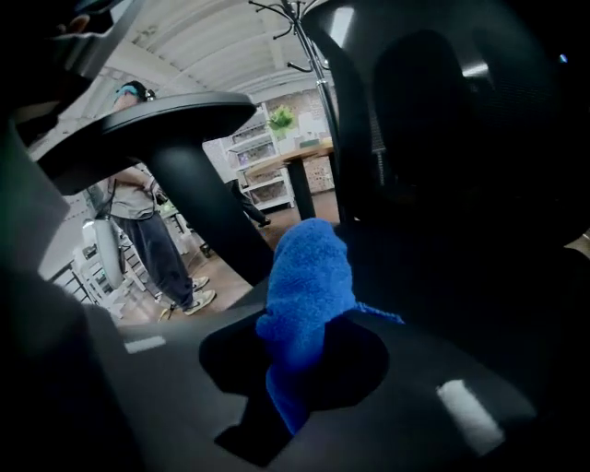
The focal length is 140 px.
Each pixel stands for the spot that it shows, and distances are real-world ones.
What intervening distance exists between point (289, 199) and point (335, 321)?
2.582 meters

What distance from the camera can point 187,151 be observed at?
0.108 metres

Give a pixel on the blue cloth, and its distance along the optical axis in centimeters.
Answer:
(310, 286), 7.5 centimeters

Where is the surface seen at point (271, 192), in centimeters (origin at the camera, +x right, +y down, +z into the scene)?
(-54.9, -90.4, 289.2)

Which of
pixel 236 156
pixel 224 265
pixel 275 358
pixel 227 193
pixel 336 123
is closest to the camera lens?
pixel 275 358

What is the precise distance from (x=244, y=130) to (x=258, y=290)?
3336 millimetres

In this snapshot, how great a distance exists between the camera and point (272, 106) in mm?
2244

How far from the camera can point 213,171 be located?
0.433 feet

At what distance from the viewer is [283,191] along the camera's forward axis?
2.868 m

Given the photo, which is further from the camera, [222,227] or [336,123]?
[336,123]

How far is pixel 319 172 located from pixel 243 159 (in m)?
1.589

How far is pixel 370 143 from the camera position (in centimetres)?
16.9

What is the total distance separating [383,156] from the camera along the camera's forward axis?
169 mm

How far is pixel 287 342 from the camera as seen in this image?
0.064 meters

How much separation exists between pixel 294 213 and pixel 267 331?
2173 millimetres

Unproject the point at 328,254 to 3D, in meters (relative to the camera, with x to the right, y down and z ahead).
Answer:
(0.019, 0.013, 0.083)

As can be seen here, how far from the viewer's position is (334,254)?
0.084 metres

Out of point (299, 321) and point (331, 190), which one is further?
point (331, 190)
